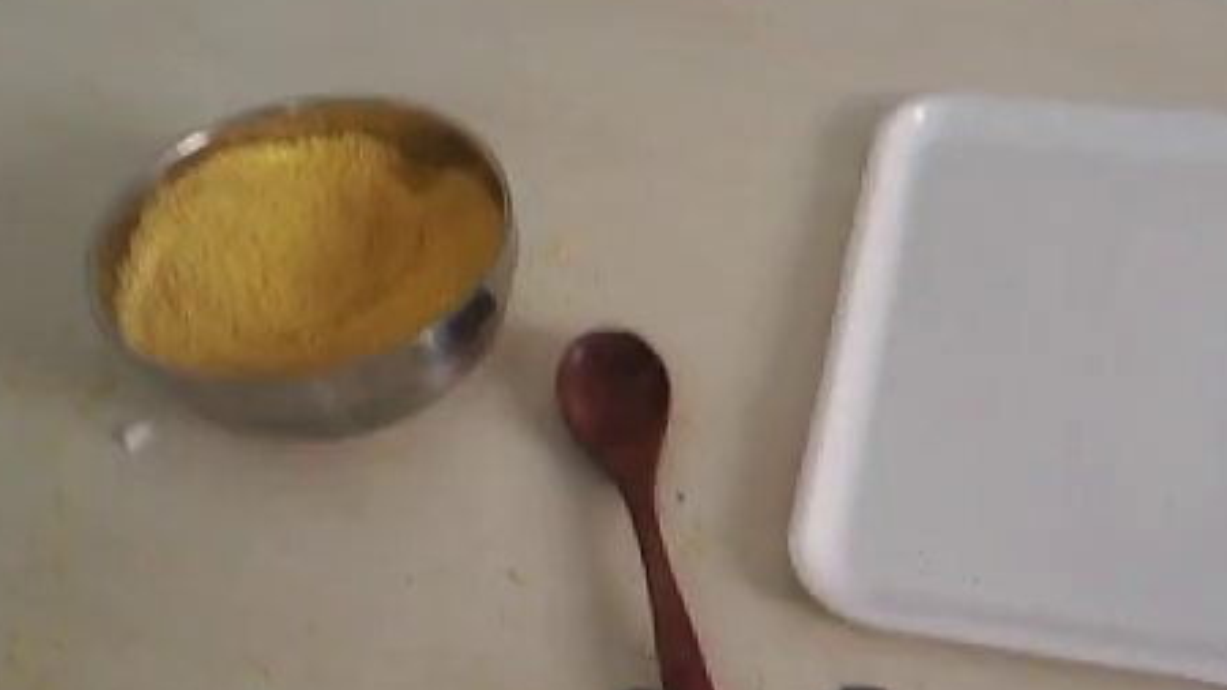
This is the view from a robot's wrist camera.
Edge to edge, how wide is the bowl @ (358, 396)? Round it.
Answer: It measures about 5 inches.
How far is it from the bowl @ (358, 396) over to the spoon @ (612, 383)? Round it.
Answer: roughly 3 inches
